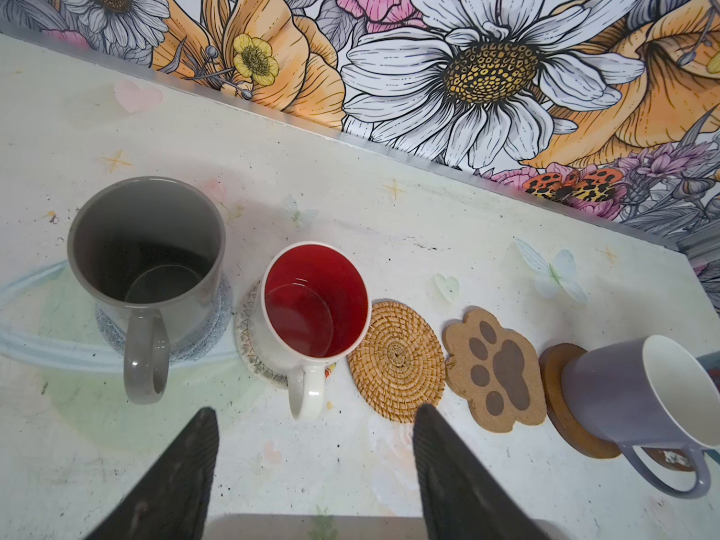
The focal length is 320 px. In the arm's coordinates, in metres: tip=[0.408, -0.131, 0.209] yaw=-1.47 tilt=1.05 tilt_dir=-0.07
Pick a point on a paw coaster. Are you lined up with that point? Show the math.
Paw coaster: pixel (490, 365)
Spot straight below the gripper: (242, 449)
Offset right in the picture ≈ 0.255 m
Offset up in the picture ≈ 0.072 m
Picture right, in the arm's axes = (cos(yaw), sin(yaw)) = (cos(-1.47), sin(-1.47)) = (0.101, -0.995)
Picture up, in the arm's axes = (-sin(yaw), cos(yaw)) = (0.995, 0.101)
Move = offset right * picture right + offset up * picture up = 0.255 * (0.101, -0.995) + 0.072 * (0.995, 0.101) = (0.097, -0.246) m
Goal = tip + move = (0.408, -0.131) + (0.097, -0.246) = (0.505, -0.377) m
Length of the move = sqrt(0.097^2 + (-0.246)^2) = 0.264 m
Lined up (within 0.02 m)? 0.264 >= 0.02, so no
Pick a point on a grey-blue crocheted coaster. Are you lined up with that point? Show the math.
Grey-blue crocheted coaster: pixel (203, 343)
Spot straight below the gripper: (242, 449)
Offset right in the picture ≈ -0.041 m
Offset up in the picture ≈ 0.072 m
Picture right, in the arm's axes = (cos(yaw), sin(yaw)) = (cos(-1.47), sin(-1.47)) = (0.101, -0.995)
Picture up, in the arm's axes = (-sin(yaw), cos(yaw)) = (0.995, 0.101)
Move = offset right * picture right + offset up * picture up = -0.041 * (0.101, -0.995) + 0.072 * (0.995, 0.101) = (0.067, 0.048) m
Goal = tip + move = (0.408, -0.131) + (0.067, 0.048) = (0.475, -0.083) m
Length of the move = sqrt(0.067^2 + 0.048^2) = 0.082 m
Lined up (within 0.02 m)? 0.082 >= 0.02, so no
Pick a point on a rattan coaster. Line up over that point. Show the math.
Rattan coaster: pixel (398, 359)
Spot straight below the gripper: (242, 449)
Offset right in the picture ≈ 0.144 m
Offset up in the picture ≈ 0.072 m
Picture right, in the arm's axes = (cos(yaw), sin(yaw)) = (cos(-1.47), sin(-1.47)) = (0.101, -0.995)
Picture up, in the arm's axes = (-sin(yaw), cos(yaw)) = (0.995, 0.101)
Move = offset right * picture right + offset up * picture up = 0.144 * (0.101, -0.995) + 0.072 * (0.995, 0.101) = (0.086, -0.136) m
Goal = tip + move = (0.408, -0.131) + (0.086, -0.136) = (0.494, -0.267) m
Length of the move = sqrt(0.086^2 + (-0.136)^2) = 0.161 m
Lined up before the move (within 0.02 m)? 0.161 >= 0.02, so no
